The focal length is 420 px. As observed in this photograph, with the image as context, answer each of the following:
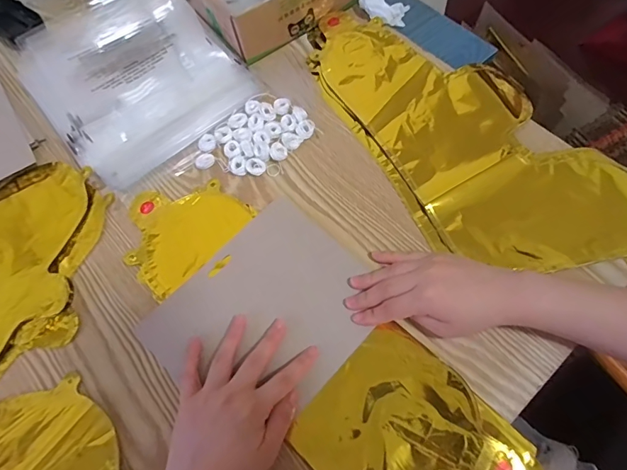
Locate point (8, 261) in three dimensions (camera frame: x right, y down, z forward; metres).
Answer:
(-0.306, 0.026, 0.440)

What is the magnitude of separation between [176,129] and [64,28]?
242 mm

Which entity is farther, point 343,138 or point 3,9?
point 3,9

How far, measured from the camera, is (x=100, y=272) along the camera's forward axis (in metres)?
0.432

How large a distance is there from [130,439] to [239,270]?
168 mm

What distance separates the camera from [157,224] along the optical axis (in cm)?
44.7

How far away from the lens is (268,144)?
471mm

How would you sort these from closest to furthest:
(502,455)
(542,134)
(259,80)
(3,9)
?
(502,455), (542,134), (259,80), (3,9)

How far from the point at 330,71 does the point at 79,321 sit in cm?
38.7

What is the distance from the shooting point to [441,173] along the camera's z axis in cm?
44.8

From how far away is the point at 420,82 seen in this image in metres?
0.497

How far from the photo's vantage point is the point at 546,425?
2.968 ft

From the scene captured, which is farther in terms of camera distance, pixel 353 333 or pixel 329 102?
pixel 329 102

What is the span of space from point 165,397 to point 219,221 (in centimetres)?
17.1

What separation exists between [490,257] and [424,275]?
3.48 inches

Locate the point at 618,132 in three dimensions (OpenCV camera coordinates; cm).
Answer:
(55.2, -18.6, 74.1)

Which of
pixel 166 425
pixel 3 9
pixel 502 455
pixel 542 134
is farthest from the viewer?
pixel 3 9

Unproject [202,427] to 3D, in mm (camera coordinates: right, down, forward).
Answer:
(-84, 147, 330)

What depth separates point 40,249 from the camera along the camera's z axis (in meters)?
0.442

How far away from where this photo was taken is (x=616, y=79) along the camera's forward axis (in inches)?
60.15

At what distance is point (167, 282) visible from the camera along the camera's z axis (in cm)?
41.9

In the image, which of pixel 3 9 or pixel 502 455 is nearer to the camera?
pixel 502 455

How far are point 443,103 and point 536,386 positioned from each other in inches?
12.23
